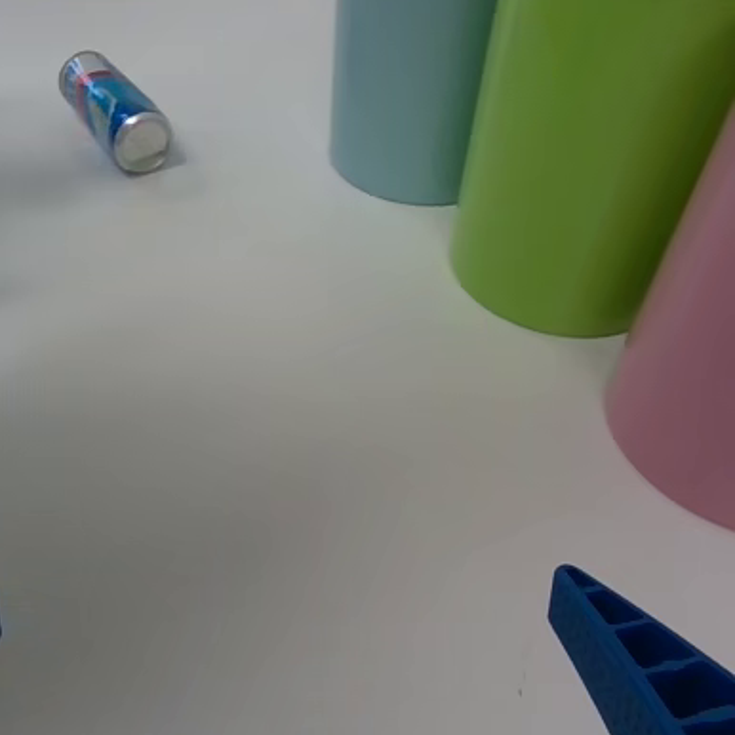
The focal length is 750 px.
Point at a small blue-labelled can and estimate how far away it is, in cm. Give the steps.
Position in the image: (117, 113)
Endpoints: (90, 132), (142, 93)
Apparent size = √((142 − 90)² + (132 − 93)²) = 65 px
Actual size ≈ 5.2 cm
Distance = focal length × actual size / apparent size = 750 × 5.2 / 65 = 60.0 cm
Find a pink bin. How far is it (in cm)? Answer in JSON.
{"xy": [686, 360], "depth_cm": 35.8}
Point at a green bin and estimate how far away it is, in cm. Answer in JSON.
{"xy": [600, 101], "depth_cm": 37.1}
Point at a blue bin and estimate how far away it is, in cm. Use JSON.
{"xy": [442, 0], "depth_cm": 46.0}
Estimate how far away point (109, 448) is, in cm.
41.4
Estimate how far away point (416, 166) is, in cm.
56.4
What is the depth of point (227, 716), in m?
0.316
